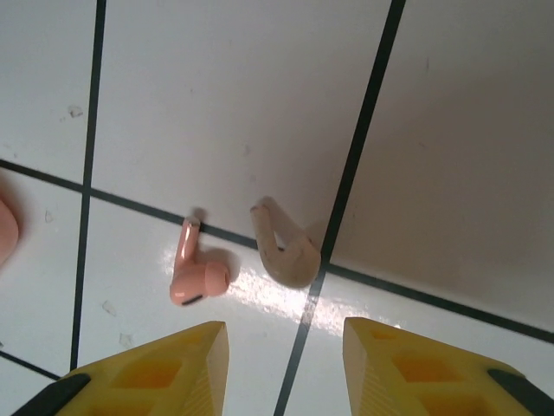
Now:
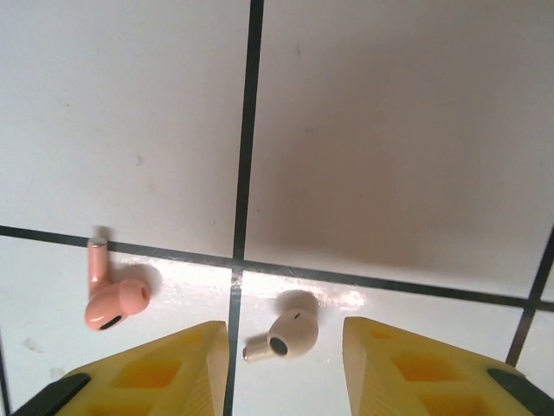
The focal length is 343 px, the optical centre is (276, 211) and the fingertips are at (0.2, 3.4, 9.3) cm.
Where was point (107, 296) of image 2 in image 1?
[194, 274]
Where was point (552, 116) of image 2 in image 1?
out of view
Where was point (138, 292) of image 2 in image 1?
[222, 276]
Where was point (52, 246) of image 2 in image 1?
[149, 219]
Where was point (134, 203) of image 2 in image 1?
[233, 190]
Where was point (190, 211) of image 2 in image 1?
[286, 206]
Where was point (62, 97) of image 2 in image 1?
[187, 83]
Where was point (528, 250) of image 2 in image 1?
out of view
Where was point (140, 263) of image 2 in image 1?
[226, 249]
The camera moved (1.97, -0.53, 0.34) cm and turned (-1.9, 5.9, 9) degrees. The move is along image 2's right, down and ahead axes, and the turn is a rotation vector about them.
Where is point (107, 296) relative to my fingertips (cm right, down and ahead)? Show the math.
In image 1: (194, 274)
Lens distortion: small
Corrected for the turn = (194, 274) rotated by (1.9, -5.9, -9) degrees = (167, 279)
Disparity in x = 167 - 107 = 60 px
Pixels from centre = 167 - 276 = -109 px
Depth = (focal length * move right - pixels from centre * move ahead) / disparity = (343 * 1.97 - (-109) * 0.34) / 60 = (675.71 - (-37.06)) / 60 = 712.77 / 60 = 11.9 cm
Right of the camera = (x - centre x) * depth / focal length = (107 - 276) * 11.9 / 343 = -5.9 cm
Down from the camera = (y - centre y) * depth / focal length = (296 - 211) * 11.9 / 343 = 2.9 cm
Offset = (right, down, depth) - fingertips = (-5.9, 2.9, 11.9) - (0.2, 3.4, 9.3) = (-6.1, -0.5, 2.6) cm
Is that point where the fingertips would close? no
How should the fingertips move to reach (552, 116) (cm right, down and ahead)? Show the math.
In image 1: out of view, so can't triangulate
Depth: about 9.7 cm
Right of the camera = (x - centre x) * depth / focal length = (552 - 276) * 9.7 / 343 = 7.8 cm
Down from the camera = (y - centre y) * depth / focal length = (116 - 211) * 9.7 / 343 = -2.7 cm
Offset = (right, down, depth) - fingertips = (7.8, -2.7, 9.7) - (0.2, 3.4, 9.3) = (7.6, -6.1, 0.4) cm
Is that point where the fingertips would close? no
